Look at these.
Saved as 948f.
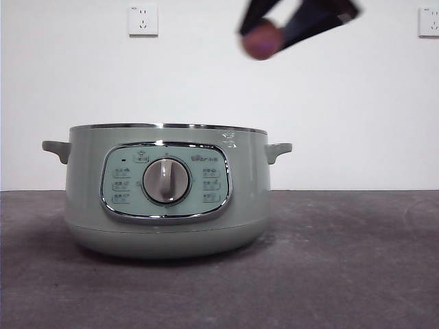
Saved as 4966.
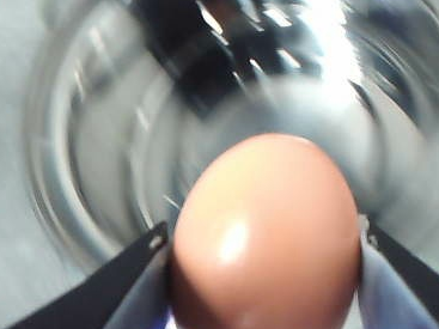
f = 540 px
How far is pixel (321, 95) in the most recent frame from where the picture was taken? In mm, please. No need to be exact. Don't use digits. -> Three hundred eighty-two millimetres.
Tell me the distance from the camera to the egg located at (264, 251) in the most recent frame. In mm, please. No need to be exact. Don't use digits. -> One hundred five millimetres.
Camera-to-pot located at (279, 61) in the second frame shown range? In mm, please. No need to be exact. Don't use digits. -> Three hundred eighty-six millimetres.
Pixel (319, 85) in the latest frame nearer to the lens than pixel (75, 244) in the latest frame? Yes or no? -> No.
